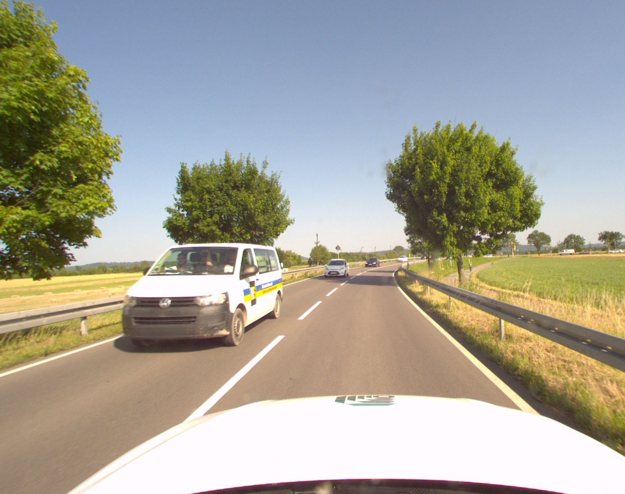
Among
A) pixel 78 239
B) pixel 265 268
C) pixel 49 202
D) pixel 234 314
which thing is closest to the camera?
pixel 234 314

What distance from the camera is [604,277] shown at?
2892cm

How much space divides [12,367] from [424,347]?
6.32 m

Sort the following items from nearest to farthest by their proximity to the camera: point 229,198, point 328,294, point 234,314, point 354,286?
point 234,314 < point 328,294 < point 354,286 < point 229,198

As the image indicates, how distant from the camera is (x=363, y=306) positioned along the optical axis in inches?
456

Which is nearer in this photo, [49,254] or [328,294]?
[49,254]

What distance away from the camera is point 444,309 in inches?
386

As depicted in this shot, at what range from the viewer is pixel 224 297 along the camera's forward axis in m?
7.22

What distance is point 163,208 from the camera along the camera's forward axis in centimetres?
2319

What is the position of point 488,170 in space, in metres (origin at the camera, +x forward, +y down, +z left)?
(17.81, -3.89, -9.12)

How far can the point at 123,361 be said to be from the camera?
598cm

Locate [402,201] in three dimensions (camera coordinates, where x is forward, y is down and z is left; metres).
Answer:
(22.80, -2.85, -5.91)

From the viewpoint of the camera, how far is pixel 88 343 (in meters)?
7.53

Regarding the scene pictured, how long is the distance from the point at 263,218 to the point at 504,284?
22.3m

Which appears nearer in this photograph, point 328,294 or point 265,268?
point 265,268

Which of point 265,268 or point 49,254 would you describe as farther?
point 49,254

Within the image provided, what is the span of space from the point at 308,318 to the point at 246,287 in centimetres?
252

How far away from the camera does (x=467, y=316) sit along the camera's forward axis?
8.41m

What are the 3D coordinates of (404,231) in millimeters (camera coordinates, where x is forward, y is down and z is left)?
(36240, -1525, -9606)

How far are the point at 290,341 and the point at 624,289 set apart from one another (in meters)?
25.3

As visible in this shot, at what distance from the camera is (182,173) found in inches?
892

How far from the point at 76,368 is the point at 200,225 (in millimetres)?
16391

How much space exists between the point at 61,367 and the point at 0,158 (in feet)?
17.7
